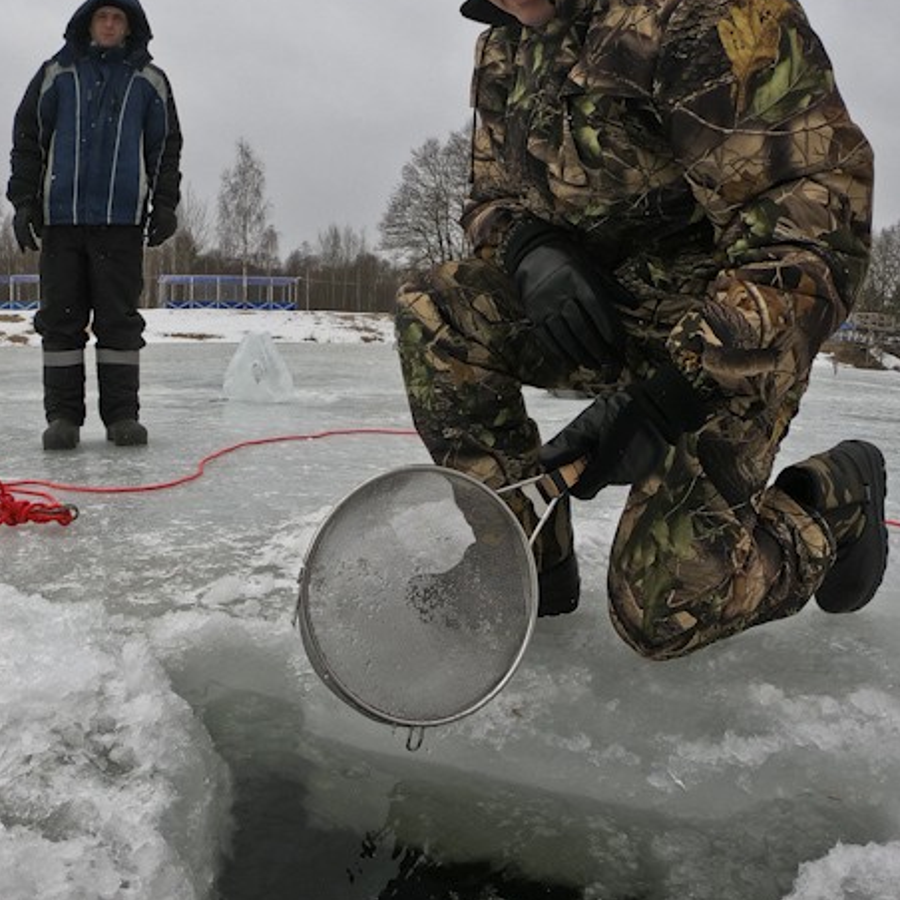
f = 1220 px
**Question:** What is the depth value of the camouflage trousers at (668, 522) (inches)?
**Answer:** 76 in

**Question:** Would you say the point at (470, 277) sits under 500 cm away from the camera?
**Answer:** yes

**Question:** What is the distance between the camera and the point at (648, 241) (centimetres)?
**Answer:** 210 cm

